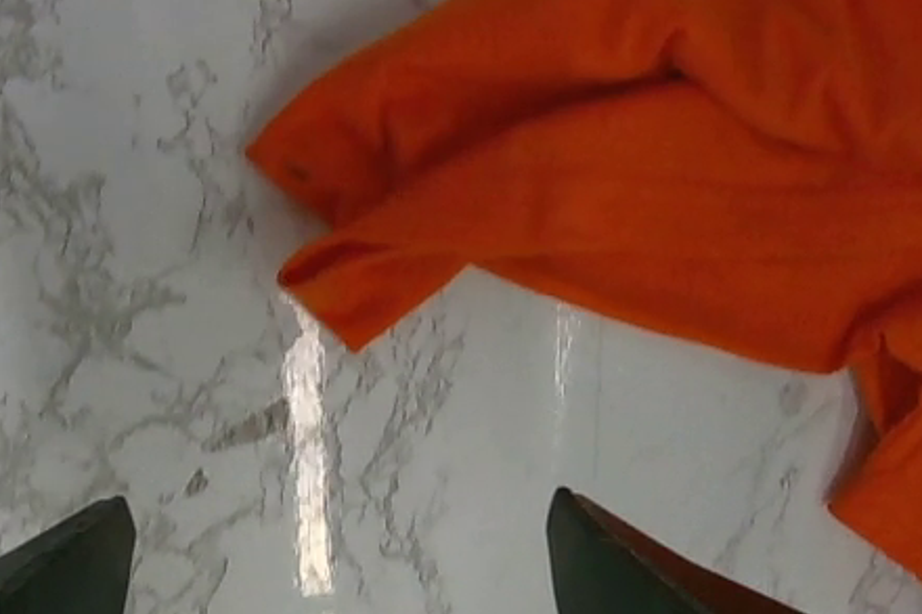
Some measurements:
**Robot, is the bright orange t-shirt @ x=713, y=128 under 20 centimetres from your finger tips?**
yes

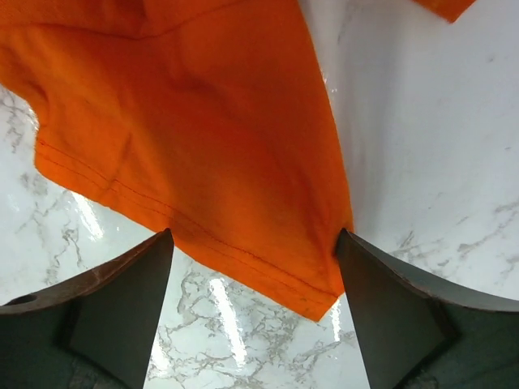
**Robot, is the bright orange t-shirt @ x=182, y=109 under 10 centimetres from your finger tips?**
yes

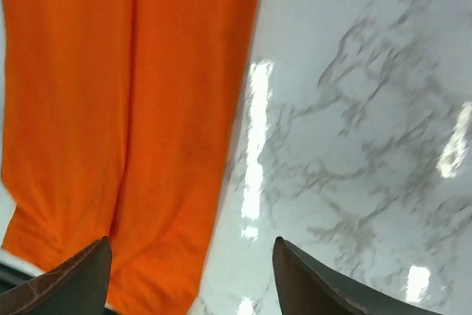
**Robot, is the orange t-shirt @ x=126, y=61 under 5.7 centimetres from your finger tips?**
no

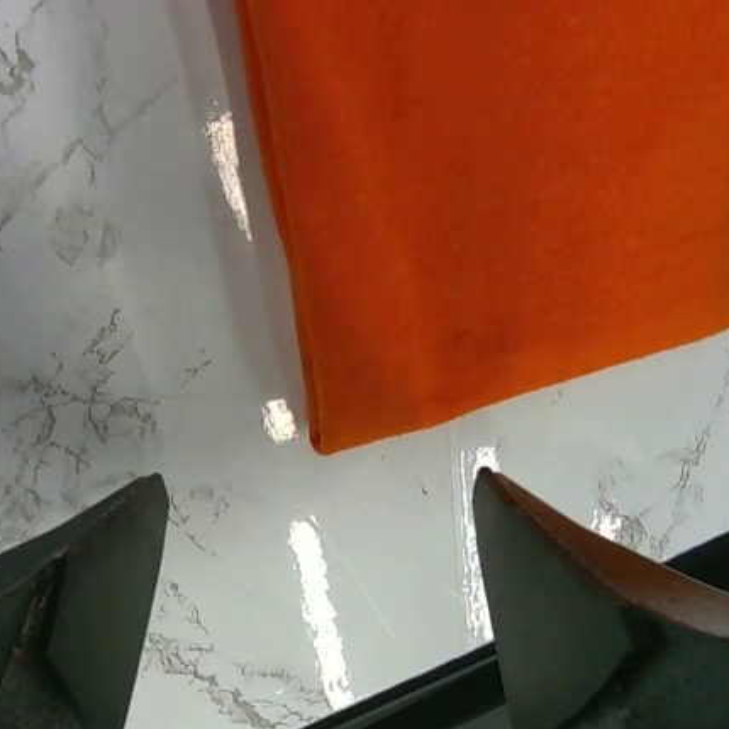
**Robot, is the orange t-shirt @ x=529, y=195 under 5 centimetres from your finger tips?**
no

